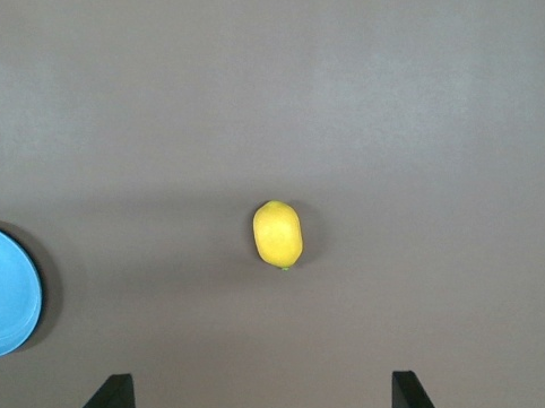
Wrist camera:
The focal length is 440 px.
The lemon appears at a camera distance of 524 millimeters.
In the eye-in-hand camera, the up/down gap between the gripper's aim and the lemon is 12 millimeters up.
